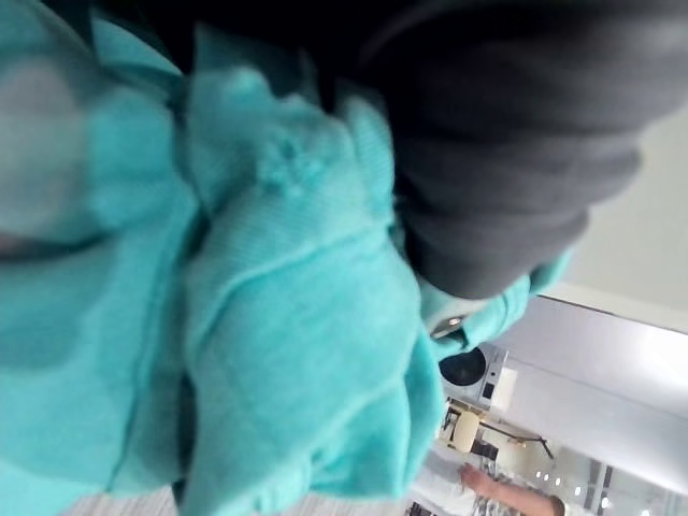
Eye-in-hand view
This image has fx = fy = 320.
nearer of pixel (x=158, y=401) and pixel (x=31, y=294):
pixel (x=31, y=294)
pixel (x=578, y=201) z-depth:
7.2 cm
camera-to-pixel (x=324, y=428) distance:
5.8 cm
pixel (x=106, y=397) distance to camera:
6.4 cm
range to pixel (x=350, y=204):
6.1 cm
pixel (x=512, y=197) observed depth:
6.9 cm
